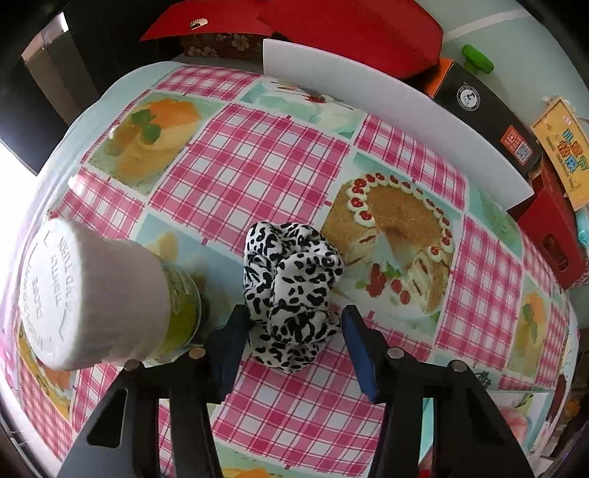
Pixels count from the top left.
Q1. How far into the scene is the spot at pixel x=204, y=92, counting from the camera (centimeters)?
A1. 17.9

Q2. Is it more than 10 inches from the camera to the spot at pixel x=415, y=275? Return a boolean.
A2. false

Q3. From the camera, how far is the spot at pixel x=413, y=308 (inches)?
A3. 5.6

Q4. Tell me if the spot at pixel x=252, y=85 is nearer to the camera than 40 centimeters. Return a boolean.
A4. true

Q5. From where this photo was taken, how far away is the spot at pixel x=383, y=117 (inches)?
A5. 8.4

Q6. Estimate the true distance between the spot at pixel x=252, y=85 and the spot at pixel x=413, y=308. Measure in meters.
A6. 0.251

